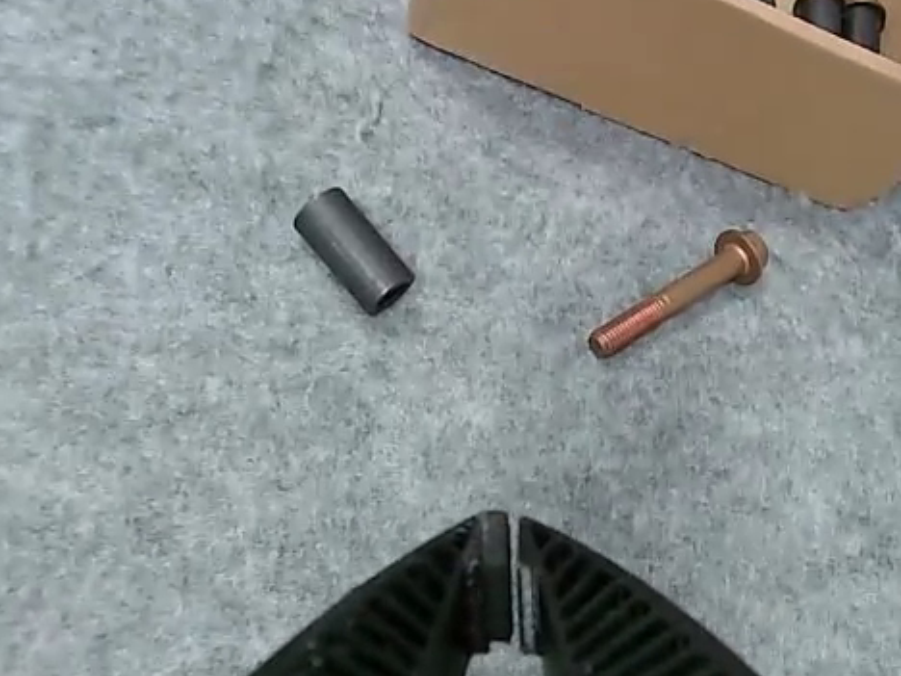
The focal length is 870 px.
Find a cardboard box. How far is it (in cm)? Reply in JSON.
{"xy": [686, 78], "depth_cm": 27.6}
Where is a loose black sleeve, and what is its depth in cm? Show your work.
Pixel: (355, 249)
Endpoints: (310, 199), (395, 301)
Span in the image = √((395 - 310)² + (301 - 199)²) = 133 px
True span ≈ 3.7 cm
Distance = focal length · true span / span in the image = 870 · 3.7 / 133 = 24.2 cm
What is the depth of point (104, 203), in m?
0.241
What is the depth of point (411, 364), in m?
0.250
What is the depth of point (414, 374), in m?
0.249
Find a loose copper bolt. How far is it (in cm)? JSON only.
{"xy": [680, 297], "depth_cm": 27.5}
